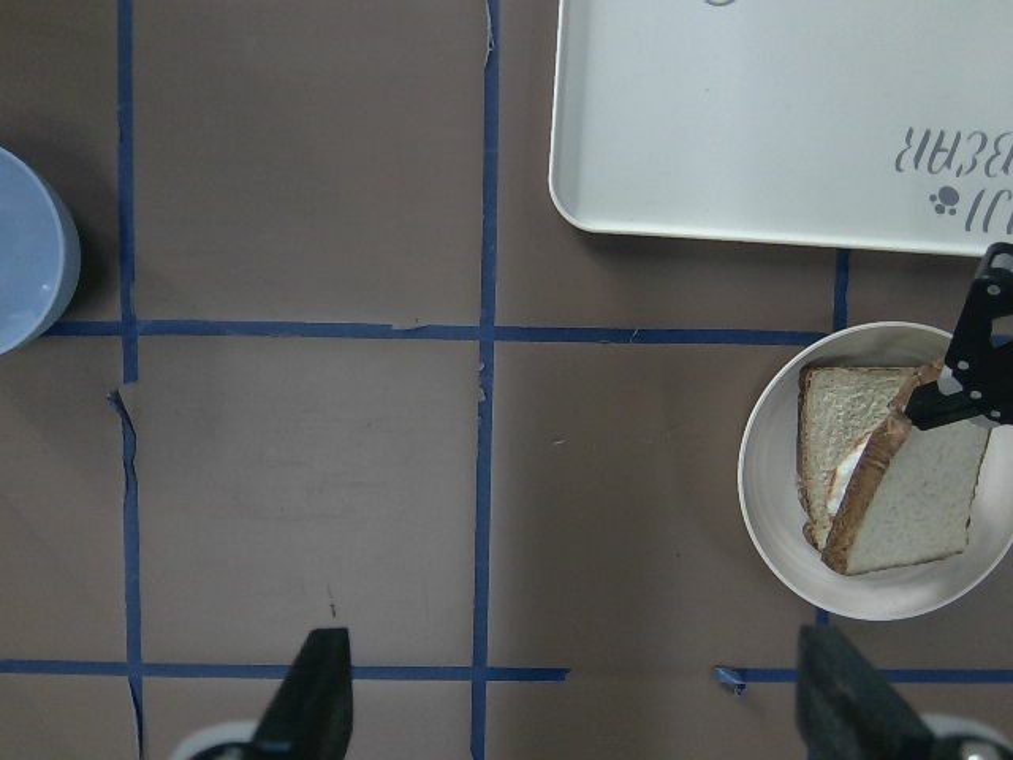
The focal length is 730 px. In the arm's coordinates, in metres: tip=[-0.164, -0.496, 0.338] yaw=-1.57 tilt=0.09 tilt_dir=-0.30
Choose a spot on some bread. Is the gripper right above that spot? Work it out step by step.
Bread: pixel (902, 482)
Going straight down, the gripper lands at: (520, 452)
Error right in the picture ≈ 0.237 m
Error up in the picture ≈ -0.016 m
Picture right, in the arm's axes = (cos(yaw), sin(yaw)) = (cos(-1.57), sin(-1.57)) = (0.001, -1.000)
Picture up, in the arm's axes = (-sin(yaw), cos(yaw)) = (1.000, 0.001)
Move = error right × picture right + error up × picture up = 0.237 × (0.001, -1.000) + (-0.016) × (1.000, 0.001) = (-0.016, -0.237) m
Target = tip + move = (-0.164, -0.496) + (-0.016, -0.237) = (-0.180, -0.733) m
Length of the move = √((-0.016)² + (-0.237)²) = 0.238 m
Lined up (within 0.02 m)? 0.238 ≥ 0.02, so no
